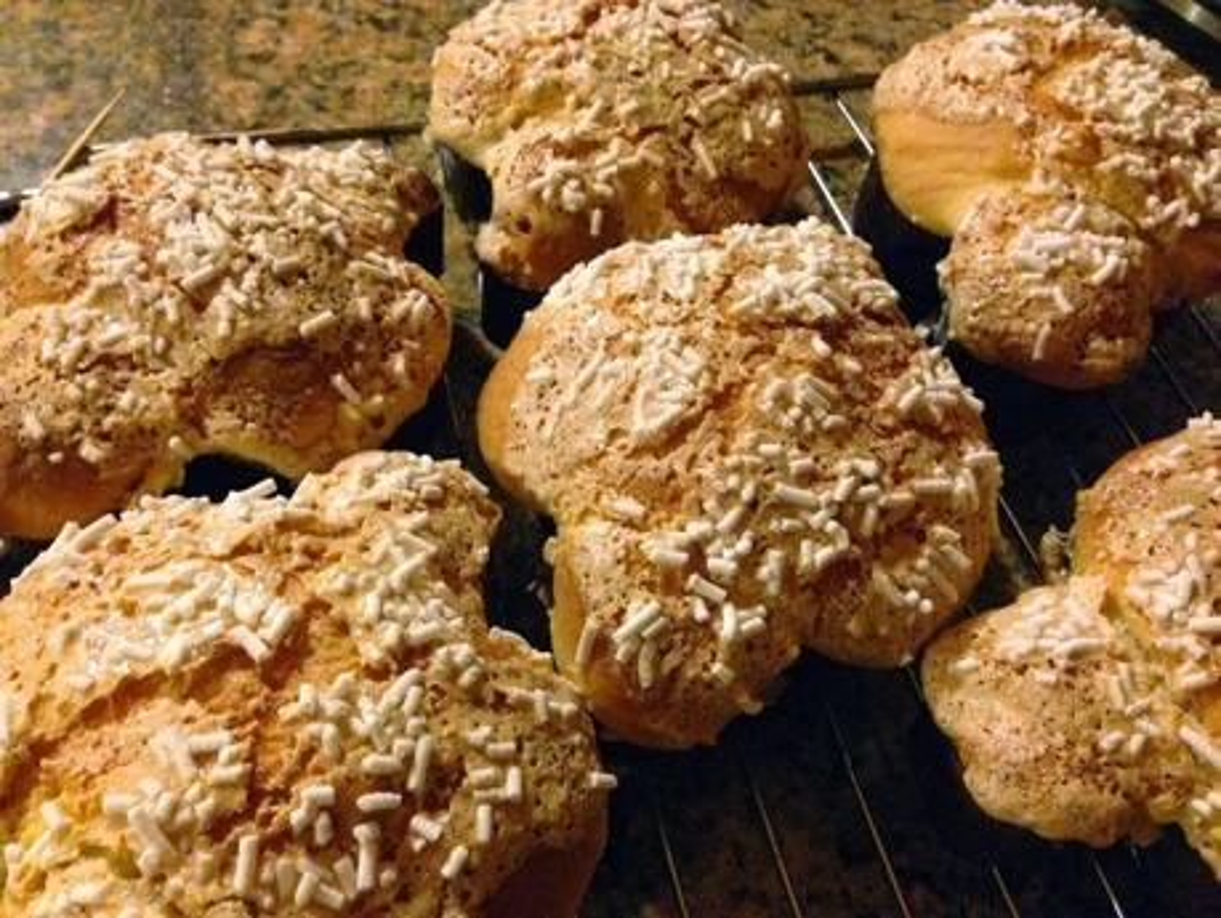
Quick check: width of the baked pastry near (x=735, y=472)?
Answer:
The true width of the baked pastry near (x=735, y=472) is 9.5 centimeters.
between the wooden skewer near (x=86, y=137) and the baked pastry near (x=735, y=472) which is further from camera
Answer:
Comparing the wooden skewer near (x=86, y=137) with the baked pastry near (x=735, y=472), the object at greater depth is the wooden skewer.
